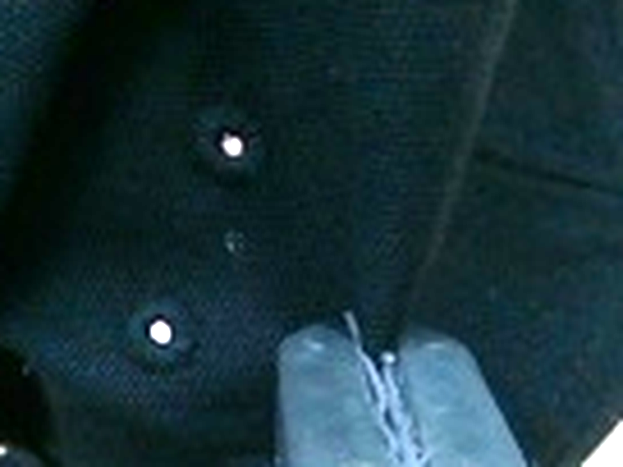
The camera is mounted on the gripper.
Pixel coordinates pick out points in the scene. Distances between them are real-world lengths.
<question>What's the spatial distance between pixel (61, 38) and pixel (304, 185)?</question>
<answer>About 2.8 centimetres</answer>
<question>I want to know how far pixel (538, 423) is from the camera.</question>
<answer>About 14.8 centimetres</answer>
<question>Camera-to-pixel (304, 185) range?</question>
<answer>About 10.4 centimetres</answer>
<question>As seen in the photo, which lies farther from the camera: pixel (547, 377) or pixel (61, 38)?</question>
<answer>Pixel (547, 377)</answer>
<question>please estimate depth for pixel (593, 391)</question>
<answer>About 15.4 centimetres</answer>
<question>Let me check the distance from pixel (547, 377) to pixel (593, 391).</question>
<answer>About 1.0 centimetres</answer>
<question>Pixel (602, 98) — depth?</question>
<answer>About 14.6 centimetres</answer>
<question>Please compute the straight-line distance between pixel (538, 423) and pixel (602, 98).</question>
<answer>About 4.8 centimetres</answer>
